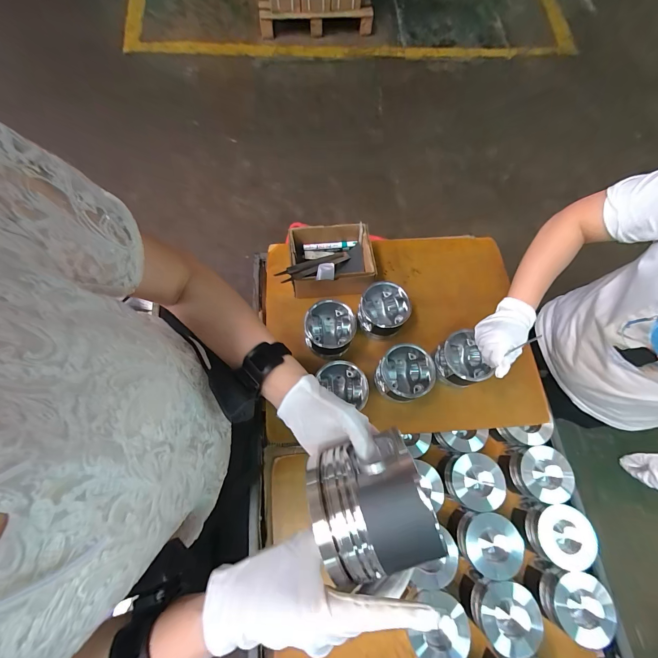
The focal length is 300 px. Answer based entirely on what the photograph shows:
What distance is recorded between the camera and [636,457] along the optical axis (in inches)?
25.92

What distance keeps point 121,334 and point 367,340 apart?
0.573 m

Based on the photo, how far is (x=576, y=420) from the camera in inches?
33.39

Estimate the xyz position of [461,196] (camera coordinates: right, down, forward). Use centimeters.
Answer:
(80.9, -80.9, 185.5)

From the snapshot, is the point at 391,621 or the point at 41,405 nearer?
the point at 41,405

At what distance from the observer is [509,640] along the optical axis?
21.51 inches

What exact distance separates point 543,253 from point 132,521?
70.8 cm

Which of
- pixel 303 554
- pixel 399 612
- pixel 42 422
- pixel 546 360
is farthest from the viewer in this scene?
pixel 546 360

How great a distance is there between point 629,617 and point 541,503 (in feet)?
4.022

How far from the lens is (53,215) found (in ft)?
0.695

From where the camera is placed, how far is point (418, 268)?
823mm

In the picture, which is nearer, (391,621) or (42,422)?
(42,422)

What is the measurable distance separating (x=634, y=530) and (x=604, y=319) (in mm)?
1292

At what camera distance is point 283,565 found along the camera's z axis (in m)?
0.248

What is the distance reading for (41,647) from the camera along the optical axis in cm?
18.1

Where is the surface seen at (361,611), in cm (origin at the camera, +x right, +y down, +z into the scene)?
(2.3, 20.4, 21.8)

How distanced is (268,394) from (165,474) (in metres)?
0.125

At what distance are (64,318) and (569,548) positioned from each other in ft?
2.942

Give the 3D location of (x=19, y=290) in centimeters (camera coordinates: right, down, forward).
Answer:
(-18.5, -2.3, 18.1)

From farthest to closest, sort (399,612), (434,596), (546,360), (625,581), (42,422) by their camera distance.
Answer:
(625,581), (546,360), (434,596), (399,612), (42,422)

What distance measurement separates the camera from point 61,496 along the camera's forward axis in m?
0.185

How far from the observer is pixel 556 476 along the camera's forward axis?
65.3 centimetres

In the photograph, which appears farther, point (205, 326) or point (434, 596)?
point (434, 596)
